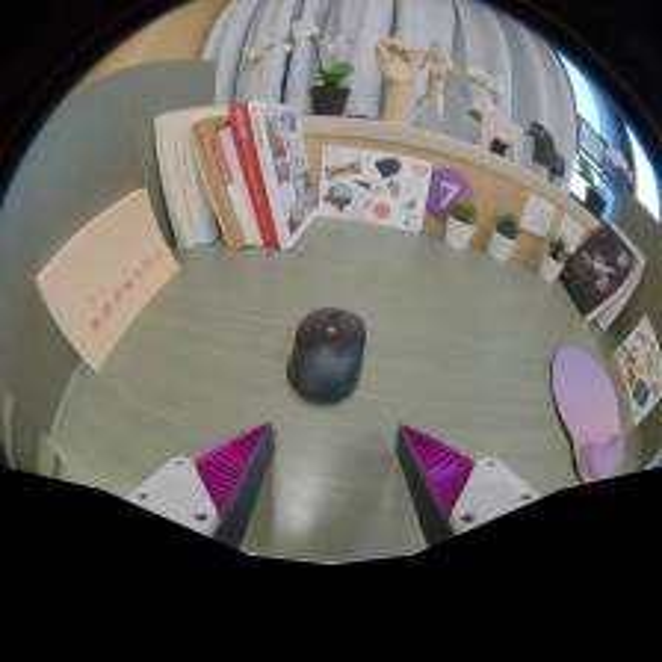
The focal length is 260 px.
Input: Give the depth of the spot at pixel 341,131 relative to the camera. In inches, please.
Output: 14.9 inches.
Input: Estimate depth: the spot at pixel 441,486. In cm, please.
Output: 8.6 centimeters.
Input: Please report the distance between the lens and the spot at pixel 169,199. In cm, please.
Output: 32.6 centimeters.
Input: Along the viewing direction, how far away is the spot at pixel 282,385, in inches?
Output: 9.2 inches.
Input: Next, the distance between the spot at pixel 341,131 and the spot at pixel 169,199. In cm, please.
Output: 33.1 centimeters.
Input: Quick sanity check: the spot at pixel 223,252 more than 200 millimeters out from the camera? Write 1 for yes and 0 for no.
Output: 1
